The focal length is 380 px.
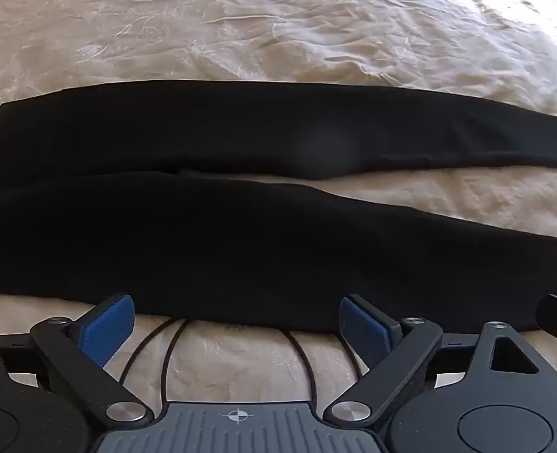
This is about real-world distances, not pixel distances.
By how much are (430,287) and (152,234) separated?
0.271m

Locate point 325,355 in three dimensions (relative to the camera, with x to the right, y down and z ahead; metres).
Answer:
(0.042, 0.110, 0.312)

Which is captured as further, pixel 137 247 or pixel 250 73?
pixel 250 73

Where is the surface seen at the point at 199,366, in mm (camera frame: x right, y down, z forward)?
(-64, 119, 300)

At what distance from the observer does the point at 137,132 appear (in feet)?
1.344

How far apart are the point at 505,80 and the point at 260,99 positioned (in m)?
0.379

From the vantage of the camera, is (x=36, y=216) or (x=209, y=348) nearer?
(x=209, y=348)

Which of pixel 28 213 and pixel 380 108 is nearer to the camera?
pixel 28 213

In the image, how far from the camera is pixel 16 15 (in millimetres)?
570

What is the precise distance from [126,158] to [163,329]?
19.4 cm

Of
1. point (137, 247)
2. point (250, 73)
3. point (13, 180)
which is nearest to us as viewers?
point (137, 247)

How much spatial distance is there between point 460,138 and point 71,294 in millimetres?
467

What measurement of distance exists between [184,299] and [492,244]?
0.317 metres

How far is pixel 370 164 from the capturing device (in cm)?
40.1

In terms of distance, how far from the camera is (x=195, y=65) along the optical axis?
0.464 metres

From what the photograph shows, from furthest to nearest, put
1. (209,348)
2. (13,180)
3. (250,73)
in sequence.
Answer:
(250,73)
(13,180)
(209,348)

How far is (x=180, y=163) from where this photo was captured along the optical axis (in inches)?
15.36

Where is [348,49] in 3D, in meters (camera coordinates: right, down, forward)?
(0.106, -0.250, 0.496)

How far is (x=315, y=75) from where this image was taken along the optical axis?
0.465 metres

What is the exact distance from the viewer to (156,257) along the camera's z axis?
1.116 feet

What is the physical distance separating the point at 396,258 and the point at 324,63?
27.6cm

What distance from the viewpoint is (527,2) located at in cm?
63.4

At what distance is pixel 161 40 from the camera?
0.492 m
